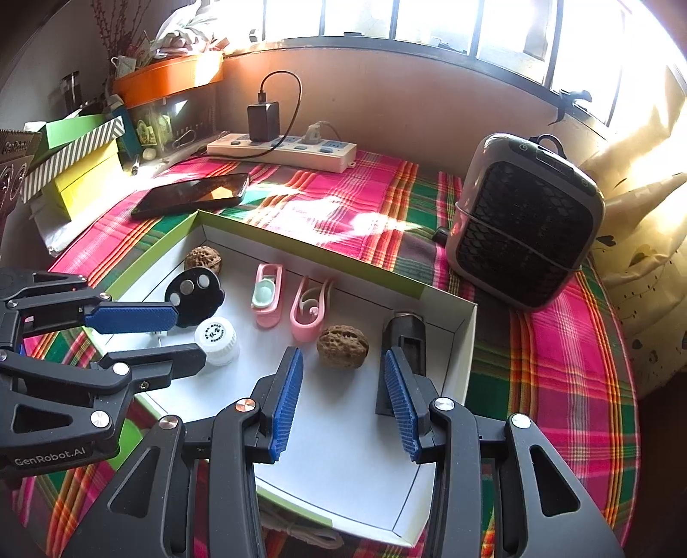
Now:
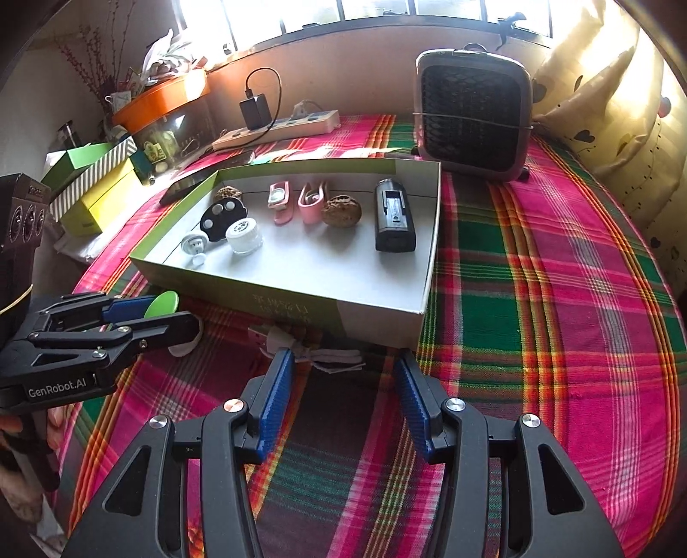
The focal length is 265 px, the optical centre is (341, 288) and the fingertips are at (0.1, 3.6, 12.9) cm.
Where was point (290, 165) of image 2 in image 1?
[288, 241]
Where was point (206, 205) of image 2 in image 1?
[177, 265]
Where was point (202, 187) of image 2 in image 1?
[177, 230]
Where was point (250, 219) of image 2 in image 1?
[226, 321]
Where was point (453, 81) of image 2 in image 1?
[521, 189]
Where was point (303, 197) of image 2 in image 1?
[298, 303]
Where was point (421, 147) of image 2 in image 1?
[451, 249]
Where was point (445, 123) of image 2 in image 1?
[491, 236]
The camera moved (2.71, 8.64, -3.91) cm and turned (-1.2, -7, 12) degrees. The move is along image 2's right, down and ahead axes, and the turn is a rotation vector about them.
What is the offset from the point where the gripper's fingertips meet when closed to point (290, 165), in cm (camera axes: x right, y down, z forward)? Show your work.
Same point in image 1: (288, 241)
Lens distortion: too large to triangulate
Estimated depth ≈ 23.0 cm
Right of the camera ≈ -4.9 cm
Down from the camera ≈ -11.7 cm
Offset = (right, down, depth) - fingertips = (-4.9, -11.7, 23.0) - (0.1, 3.6, 12.9) = (-5.0, -15.3, 10.1) cm
If I closed now, would that point be between the fingertips? no
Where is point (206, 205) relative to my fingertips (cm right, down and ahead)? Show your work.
Same point in image 1: (177, 265)
Lens distortion: too large to triangulate
Estimated depth ≈ 25.8 cm
Right of the camera ≈ -15.0 cm
Down from the camera ≈ -9.2 cm
Offset = (right, down, depth) - fingertips = (-15.0, -9.2, 25.8) - (0.1, 3.6, 12.9) = (-15.1, -12.8, 12.9) cm
If I closed now, would that point be between the fingertips? no
